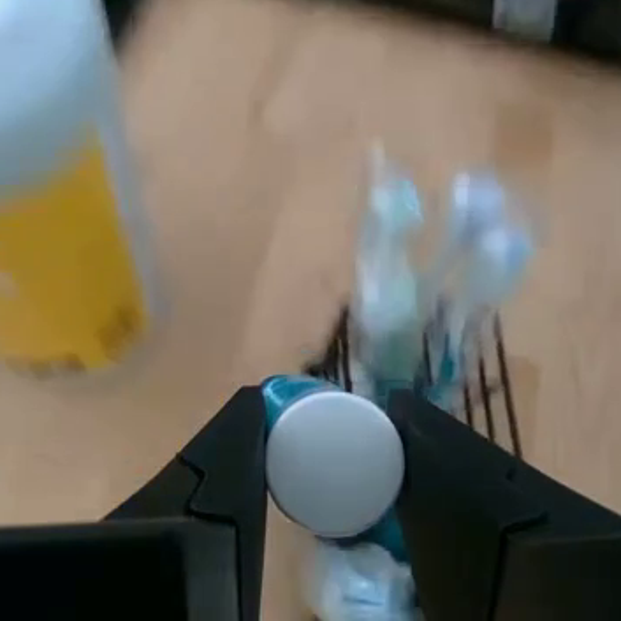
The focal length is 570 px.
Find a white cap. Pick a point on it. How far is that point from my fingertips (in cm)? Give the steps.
Where the fingertips would meet: at (330, 409), depth ≈ 11.0 cm
White cap: at (333, 451), depth ≈ 8.6 cm
Ahead = object depth - fingertip depth = 8.6 - 11.0 = -2.4 cm
Right of the fingertips ≈ -0.2 cm
Down from the fingertips ≈ 0.2 cm
Distance = √(ahead² + right² + down²) = √((-2.4)² + (-0.2)² + 0.2²) = 2.4 cm
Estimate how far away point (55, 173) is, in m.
0.176
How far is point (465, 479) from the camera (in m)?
0.070
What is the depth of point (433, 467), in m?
0.077
